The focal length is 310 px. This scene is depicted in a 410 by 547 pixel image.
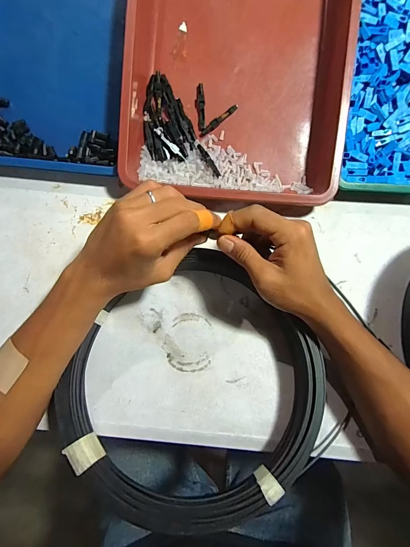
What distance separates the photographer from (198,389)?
0.33 meters

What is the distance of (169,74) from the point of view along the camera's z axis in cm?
40.6

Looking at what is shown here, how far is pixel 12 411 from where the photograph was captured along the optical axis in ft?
0.87

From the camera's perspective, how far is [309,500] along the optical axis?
419mm

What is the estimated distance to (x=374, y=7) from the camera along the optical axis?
38.6cm

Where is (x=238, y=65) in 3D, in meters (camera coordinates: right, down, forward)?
(0.044, -0.275, 0.409)

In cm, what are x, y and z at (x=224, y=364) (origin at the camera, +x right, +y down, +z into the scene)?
(2.2, 10.1, 34.3)

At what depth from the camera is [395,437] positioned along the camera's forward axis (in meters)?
0.28

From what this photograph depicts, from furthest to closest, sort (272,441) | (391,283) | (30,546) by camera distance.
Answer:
(30,546)
(391,283)
(272,441)

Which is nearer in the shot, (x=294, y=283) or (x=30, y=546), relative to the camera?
(x=294, y=283)

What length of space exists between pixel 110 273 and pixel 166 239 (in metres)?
0.06

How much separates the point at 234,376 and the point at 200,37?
43.3cm

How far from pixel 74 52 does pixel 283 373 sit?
19.39 inches

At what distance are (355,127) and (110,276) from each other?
14.10 inches

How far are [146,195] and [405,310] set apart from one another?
11.97 inches

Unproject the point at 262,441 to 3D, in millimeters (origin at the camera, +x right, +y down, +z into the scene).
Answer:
(59, 172, 316)

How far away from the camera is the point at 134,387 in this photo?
33.4cm

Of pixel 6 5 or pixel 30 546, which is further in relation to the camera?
pixel 30 546

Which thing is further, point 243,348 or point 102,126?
point 102,126

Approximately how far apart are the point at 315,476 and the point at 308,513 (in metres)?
0.05

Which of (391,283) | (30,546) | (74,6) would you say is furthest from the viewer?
(30,546)

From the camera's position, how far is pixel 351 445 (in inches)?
12.40

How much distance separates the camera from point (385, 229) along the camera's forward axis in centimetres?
40.0
